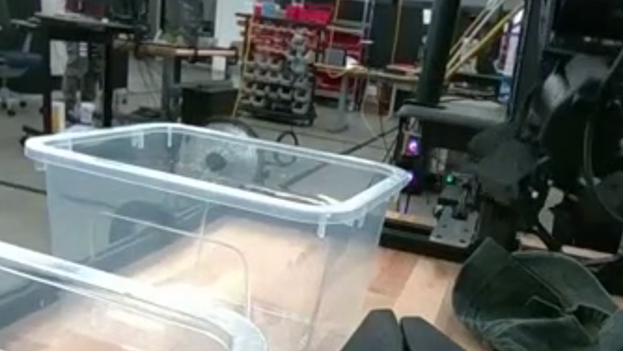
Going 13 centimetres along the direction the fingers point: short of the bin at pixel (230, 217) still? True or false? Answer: true
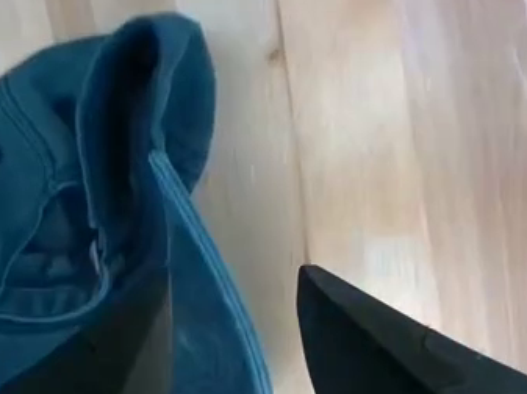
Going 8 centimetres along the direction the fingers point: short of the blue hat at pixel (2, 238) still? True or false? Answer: true
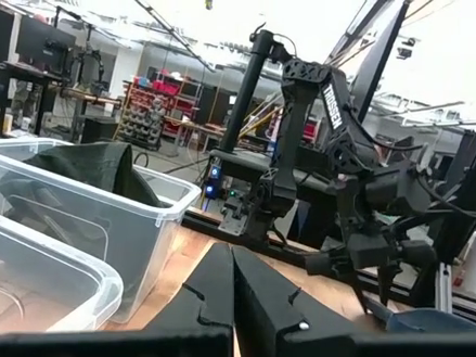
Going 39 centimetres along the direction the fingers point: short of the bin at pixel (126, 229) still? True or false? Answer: false
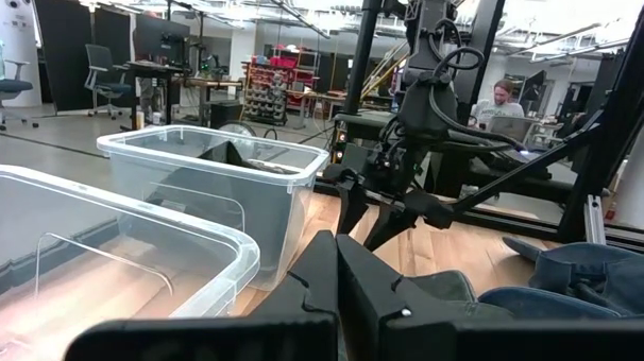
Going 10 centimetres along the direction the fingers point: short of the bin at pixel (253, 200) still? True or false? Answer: true
